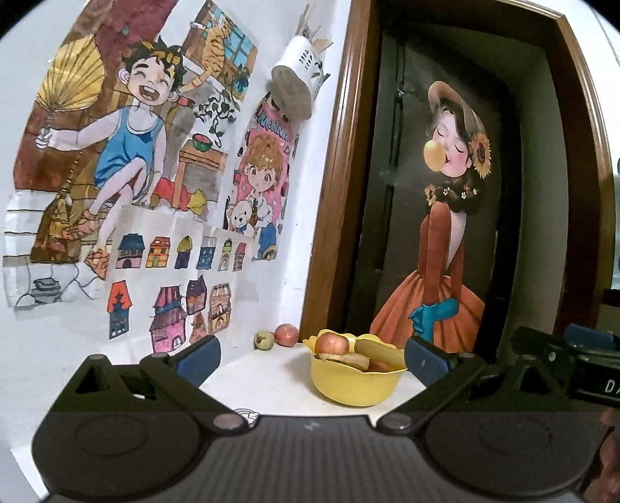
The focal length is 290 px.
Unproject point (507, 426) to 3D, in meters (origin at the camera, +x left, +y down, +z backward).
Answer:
(-0.046, 0.037, -0.048)

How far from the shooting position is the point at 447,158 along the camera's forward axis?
1067mm

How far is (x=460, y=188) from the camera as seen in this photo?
109.3 cm

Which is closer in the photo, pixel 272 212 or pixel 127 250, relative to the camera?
pixel 127 250

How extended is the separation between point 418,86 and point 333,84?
48.4 cm

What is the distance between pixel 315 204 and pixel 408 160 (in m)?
0.48

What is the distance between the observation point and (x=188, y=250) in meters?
0.44

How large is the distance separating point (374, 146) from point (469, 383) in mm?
1062

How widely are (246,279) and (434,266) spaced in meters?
0.79

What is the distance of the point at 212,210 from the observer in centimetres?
48.9

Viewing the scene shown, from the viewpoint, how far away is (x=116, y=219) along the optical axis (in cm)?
30.2

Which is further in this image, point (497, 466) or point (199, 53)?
point (199, 53)

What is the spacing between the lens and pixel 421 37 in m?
0.99

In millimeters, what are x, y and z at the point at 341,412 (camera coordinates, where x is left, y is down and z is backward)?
(-54, 264, -476)

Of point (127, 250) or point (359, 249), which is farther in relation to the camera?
point (359, 249)

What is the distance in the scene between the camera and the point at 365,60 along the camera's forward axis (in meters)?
0.79

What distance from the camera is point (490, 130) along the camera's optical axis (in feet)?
3.66
